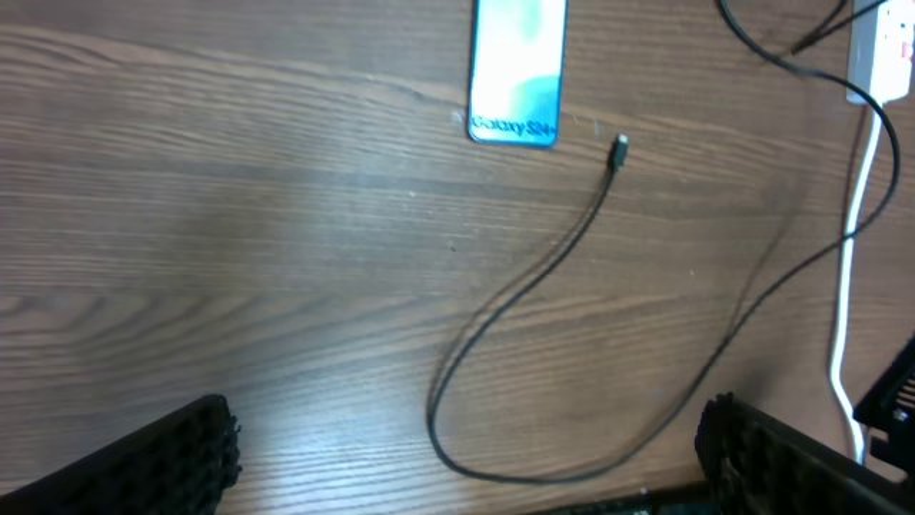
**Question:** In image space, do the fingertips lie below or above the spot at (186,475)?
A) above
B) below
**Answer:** A

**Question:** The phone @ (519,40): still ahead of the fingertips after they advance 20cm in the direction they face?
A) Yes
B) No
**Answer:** A

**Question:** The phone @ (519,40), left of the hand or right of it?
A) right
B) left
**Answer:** A

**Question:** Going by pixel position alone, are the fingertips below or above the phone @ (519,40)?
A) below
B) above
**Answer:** A

